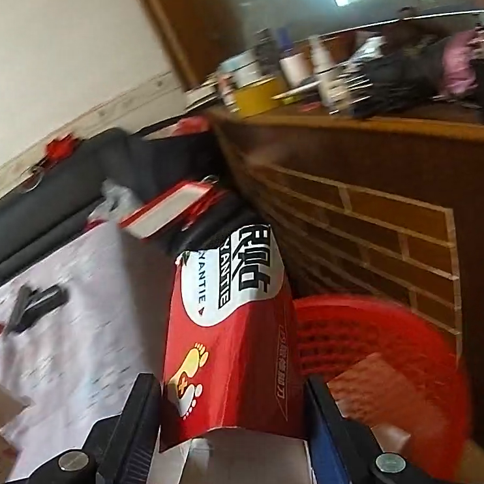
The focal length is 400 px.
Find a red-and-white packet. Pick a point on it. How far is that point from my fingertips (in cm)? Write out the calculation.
Where the fingertips would meet: pixel (231, 391), depth ≈ 12.9 cm
Red-and-white packet: pixel (229, 468), depth ≈ 9.2 cm
Ahead = object depth - fingertip depth = 9.2 - 12.9 = -3.7 cm
Right of the fingertips ≈ -0.1 cm
Down from the fingertips ≈ 1.0 cm
Distance = √(ahead² + right² + down²) = √((-3.7)² + (-0.1)² + 1.0²) = 3.8 cm
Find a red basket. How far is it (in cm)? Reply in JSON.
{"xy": [338, 329], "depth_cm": 29.4}
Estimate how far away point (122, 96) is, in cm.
167.1
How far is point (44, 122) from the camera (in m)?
1.61
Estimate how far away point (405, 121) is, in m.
0.39
